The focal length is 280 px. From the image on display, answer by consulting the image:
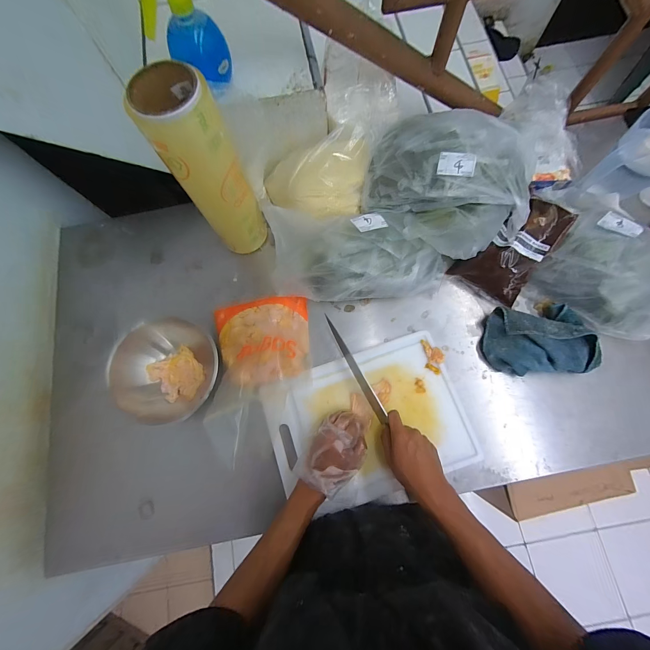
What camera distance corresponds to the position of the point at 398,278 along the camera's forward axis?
0.524 m

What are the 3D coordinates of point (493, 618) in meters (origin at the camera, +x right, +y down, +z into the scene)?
(0.154, 0.269, 0.257)

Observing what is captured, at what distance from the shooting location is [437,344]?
548 mm

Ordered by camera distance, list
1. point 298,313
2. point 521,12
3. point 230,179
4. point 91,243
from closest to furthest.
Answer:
1. point 230,179
2. point 298,313
3. point 91,243
4. point 521,12

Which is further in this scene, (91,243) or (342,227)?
(91,243)

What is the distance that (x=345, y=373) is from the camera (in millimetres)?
533

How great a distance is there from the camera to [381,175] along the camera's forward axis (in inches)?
21.28

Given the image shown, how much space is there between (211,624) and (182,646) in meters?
0.027

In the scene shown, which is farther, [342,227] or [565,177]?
[565,177]

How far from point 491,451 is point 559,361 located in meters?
0.199

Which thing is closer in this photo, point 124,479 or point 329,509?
point 329,509

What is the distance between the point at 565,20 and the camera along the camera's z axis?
4.925ft

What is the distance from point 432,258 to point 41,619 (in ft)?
3.068

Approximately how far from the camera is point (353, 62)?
56.4 centimetres

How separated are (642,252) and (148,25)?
818 millimetres

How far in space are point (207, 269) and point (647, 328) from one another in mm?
841

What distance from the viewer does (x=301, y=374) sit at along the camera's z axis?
20.92 inches

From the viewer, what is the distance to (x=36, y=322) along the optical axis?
566 millimetres

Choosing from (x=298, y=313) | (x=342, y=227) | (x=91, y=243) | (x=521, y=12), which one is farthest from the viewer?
(x=521, y=12)

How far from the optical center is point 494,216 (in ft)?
1.662

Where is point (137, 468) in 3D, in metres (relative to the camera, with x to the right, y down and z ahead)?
(-0.352, 0.269, 0.525)

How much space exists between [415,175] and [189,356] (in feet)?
1.786

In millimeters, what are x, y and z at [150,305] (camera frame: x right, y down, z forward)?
(-373, -43, 600)
